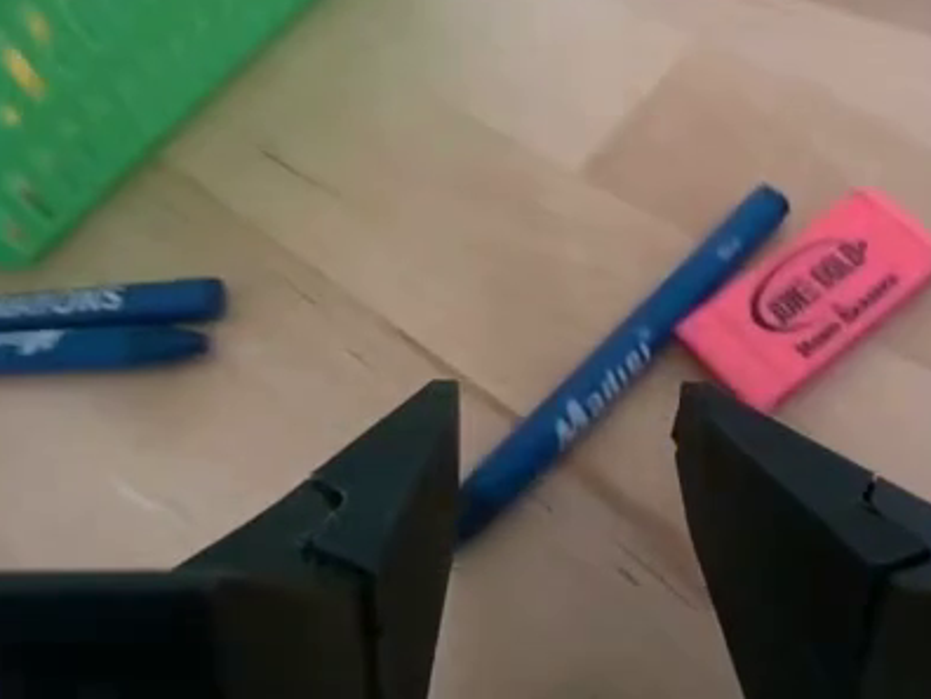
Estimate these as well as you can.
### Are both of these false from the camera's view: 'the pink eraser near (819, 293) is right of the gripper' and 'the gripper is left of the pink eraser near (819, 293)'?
no

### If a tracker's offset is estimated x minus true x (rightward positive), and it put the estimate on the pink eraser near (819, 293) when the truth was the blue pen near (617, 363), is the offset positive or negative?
positive

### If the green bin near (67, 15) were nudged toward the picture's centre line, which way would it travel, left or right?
right

